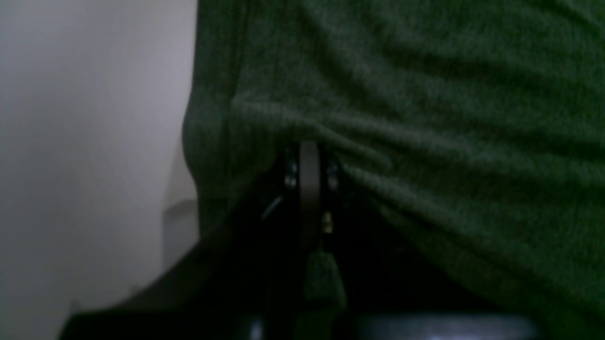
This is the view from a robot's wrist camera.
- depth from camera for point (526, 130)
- About 13.3 cm.
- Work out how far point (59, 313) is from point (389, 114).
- About 20.6 cm.
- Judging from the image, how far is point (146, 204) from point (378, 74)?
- About 14.4 cm.
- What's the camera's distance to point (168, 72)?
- About 13.7 cm.
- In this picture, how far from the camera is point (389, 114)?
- About 14.0 cm.
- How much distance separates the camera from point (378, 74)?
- About 14.0 cm.
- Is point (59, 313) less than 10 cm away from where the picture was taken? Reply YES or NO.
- NO.
